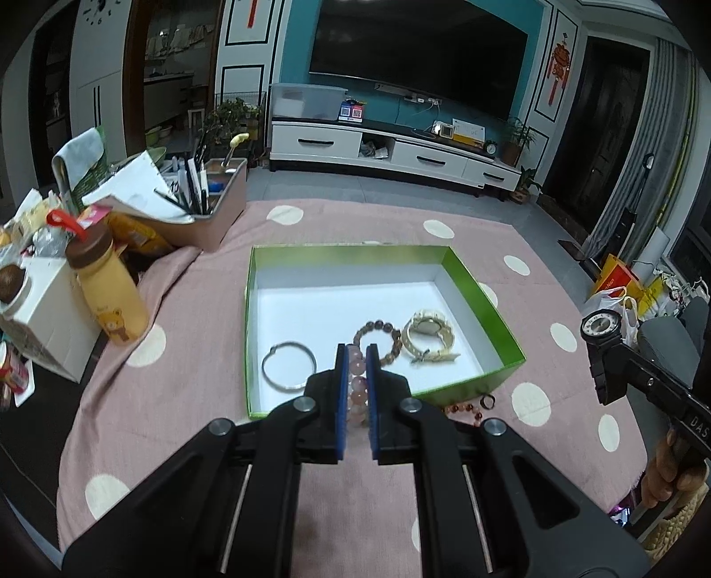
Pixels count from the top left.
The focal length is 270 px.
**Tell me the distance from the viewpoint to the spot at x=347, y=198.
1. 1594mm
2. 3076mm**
1.

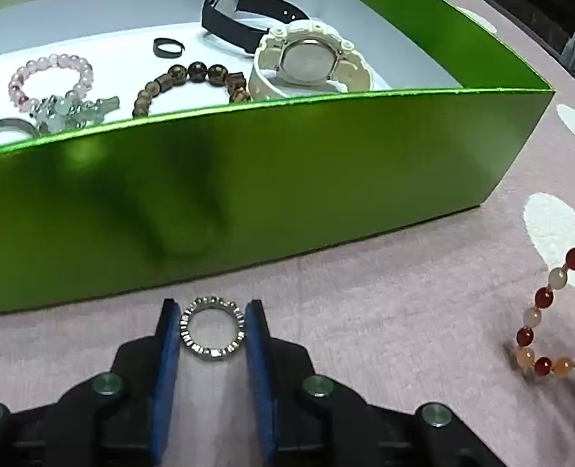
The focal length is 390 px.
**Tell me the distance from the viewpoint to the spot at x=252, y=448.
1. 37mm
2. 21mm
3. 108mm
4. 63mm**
3.

